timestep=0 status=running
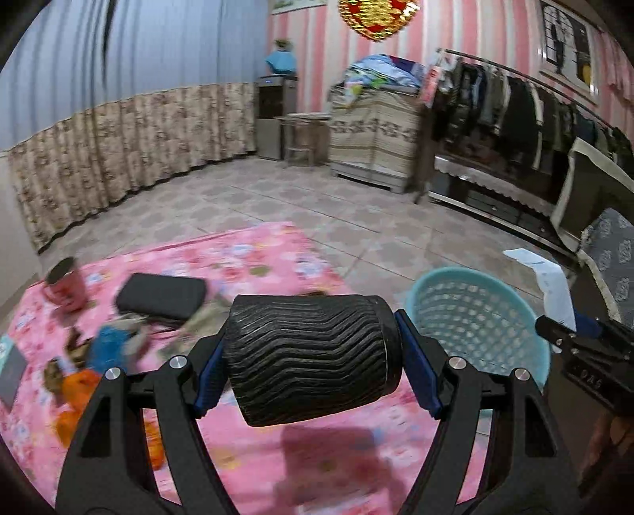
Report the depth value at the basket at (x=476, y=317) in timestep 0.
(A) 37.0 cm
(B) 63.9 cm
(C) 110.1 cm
A
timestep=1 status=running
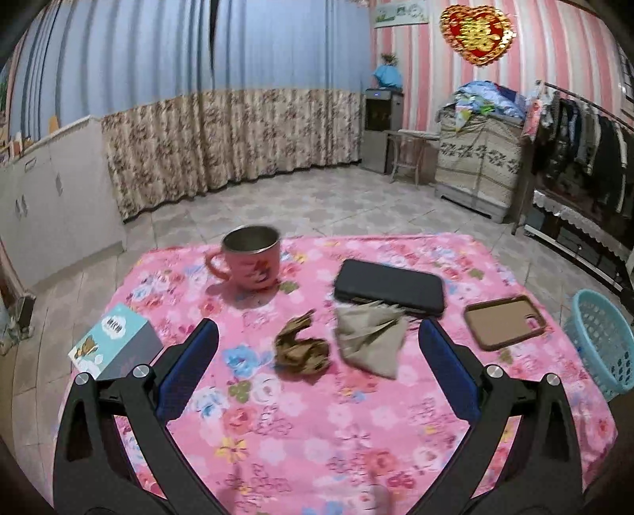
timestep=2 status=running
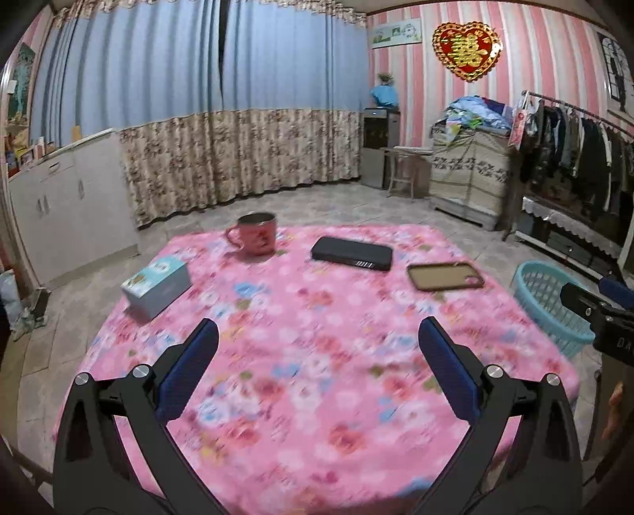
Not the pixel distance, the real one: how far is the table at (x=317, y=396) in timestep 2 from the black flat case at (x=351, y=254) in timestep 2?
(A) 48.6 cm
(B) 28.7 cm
B
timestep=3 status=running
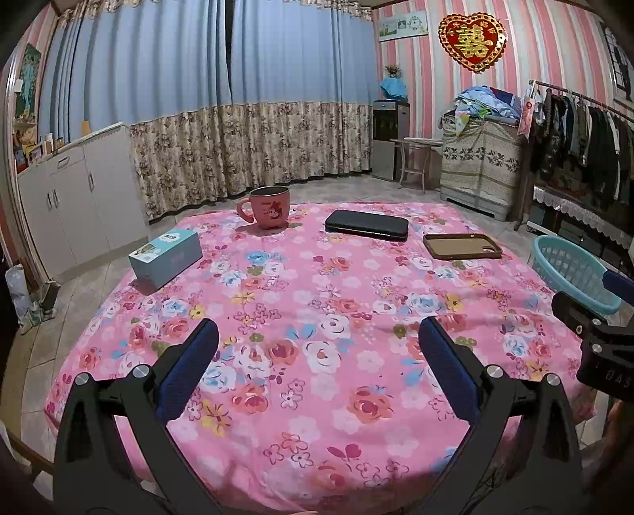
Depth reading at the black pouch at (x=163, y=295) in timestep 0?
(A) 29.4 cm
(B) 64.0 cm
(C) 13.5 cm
A
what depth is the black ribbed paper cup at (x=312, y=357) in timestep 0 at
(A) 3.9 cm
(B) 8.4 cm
B
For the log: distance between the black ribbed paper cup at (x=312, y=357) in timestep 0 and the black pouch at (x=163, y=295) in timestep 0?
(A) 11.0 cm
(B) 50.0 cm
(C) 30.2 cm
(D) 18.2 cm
C
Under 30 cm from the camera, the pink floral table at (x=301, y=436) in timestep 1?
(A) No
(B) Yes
B
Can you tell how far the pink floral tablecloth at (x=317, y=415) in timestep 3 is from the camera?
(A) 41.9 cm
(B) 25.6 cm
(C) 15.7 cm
C
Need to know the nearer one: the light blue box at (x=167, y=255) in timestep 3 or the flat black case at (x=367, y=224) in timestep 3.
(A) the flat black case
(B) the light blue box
B
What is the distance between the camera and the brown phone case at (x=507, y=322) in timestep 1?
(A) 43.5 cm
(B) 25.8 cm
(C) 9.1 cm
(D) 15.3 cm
B
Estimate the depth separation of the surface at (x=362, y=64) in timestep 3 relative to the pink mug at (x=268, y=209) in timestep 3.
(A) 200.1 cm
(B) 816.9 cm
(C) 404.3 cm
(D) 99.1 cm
A
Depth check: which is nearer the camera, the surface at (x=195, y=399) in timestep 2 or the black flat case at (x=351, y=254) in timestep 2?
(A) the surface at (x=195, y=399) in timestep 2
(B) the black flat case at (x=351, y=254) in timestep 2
A
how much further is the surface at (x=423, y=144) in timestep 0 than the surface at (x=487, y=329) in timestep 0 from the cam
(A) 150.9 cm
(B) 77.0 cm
A
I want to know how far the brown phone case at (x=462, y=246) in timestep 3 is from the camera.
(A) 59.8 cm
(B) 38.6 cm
B
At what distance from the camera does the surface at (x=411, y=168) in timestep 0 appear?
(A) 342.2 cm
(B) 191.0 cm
B
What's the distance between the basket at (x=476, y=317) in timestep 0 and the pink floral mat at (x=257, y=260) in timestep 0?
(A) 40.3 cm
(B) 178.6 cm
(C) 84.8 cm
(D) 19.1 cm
A
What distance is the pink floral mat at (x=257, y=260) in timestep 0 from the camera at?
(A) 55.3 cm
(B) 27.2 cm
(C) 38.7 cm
C
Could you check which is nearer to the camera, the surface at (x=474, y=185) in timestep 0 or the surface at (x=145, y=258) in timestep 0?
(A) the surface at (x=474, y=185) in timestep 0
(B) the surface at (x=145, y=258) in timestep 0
B
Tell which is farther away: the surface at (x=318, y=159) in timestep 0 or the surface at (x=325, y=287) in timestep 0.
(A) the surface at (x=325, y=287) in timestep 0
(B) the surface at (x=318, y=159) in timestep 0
B
